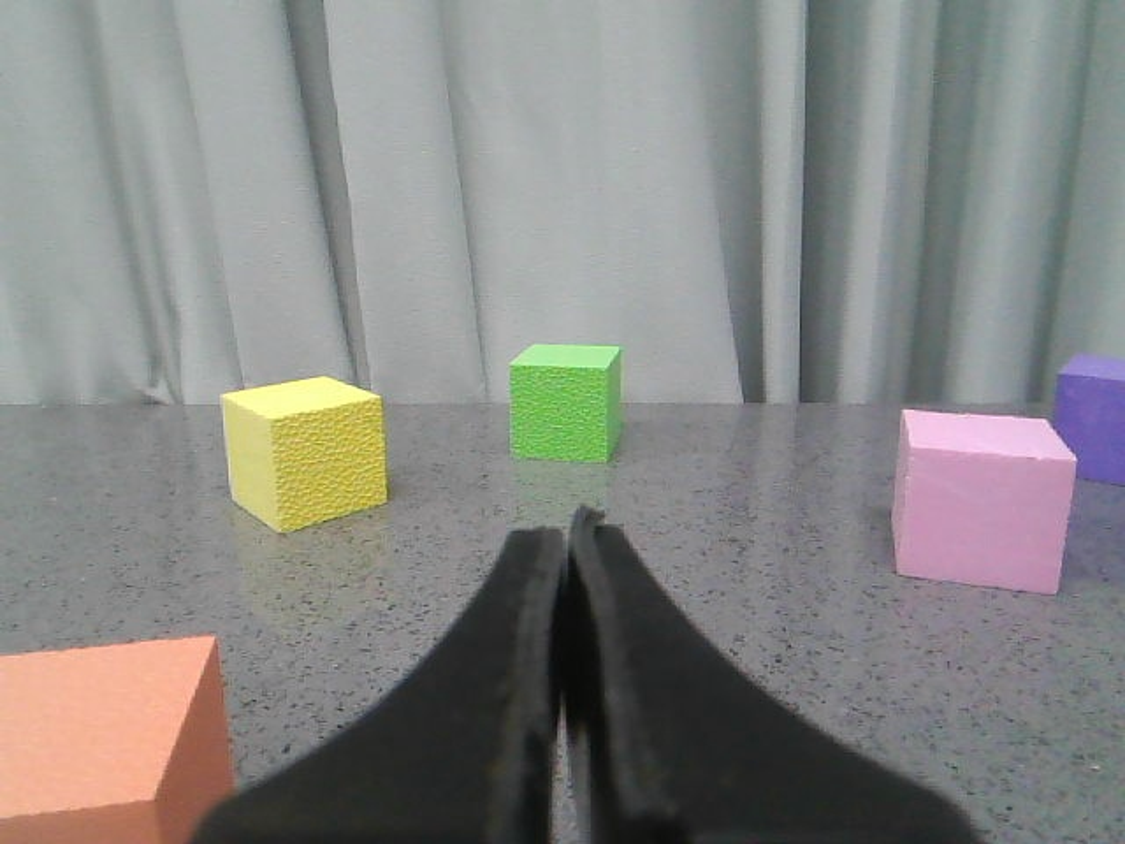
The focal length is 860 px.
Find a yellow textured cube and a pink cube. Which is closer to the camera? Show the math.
Yellow textured cube: at (306, 443), depth ≈ 42.6 cm
Pink cube: at (981, 482), depth ≈ 35.9 cm
Compare the depths: 35.9 < 42.6
Closer: pink cube
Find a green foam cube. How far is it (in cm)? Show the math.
Location: (565, 385)
Edges: (565, 345), (565, 459)
Size in pixels = 459 − 345 = 114 px
Real size ≈ 7.4 cm
Distance = focal length × real size ÷ size in pixels = 860 × 7.4 ÷ 114 = 55.8 cm
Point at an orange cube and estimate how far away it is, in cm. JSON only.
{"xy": [115, 746], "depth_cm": 17.4}
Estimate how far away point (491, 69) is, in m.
0.62
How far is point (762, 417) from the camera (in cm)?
61.5
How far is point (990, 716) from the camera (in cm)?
28.3
